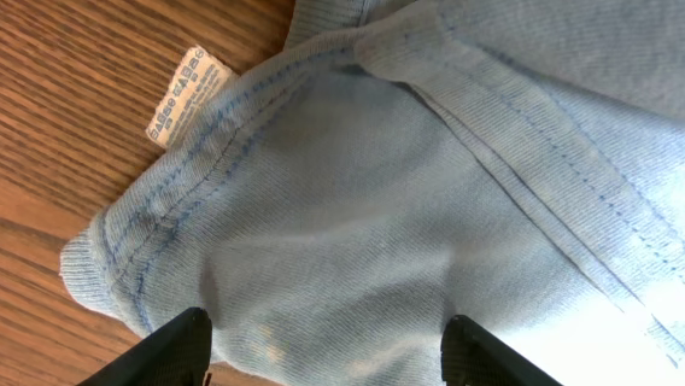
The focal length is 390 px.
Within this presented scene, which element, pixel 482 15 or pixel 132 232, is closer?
pixel 482 15

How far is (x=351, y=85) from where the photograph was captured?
89 millimetres

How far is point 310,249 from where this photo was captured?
0.340 ft

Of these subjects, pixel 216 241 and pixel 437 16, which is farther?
pixel 216 241

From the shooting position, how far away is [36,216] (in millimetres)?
109

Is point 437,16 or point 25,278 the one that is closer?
point 437,16

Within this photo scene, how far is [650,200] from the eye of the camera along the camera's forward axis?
0.311 ft

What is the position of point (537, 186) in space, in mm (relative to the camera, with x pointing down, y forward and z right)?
(-2, 95, 47)

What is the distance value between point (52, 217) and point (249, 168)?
0.207ft

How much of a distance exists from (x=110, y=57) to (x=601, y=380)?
0.159 m

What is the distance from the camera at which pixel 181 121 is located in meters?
0.095

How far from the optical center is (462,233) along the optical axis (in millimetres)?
101

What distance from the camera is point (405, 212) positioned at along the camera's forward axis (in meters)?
0.100

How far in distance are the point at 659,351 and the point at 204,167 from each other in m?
0.132

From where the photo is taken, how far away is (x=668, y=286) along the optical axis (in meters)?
0.102

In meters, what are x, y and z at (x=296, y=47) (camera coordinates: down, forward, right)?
(-0.032, 0.085, -0.010)

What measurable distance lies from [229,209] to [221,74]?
0.034 metres

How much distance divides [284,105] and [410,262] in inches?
2.03

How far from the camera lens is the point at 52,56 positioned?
91 millimetres

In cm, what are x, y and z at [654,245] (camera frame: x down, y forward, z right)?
(1.3, 9.8, 7.7)

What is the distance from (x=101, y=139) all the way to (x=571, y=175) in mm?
117
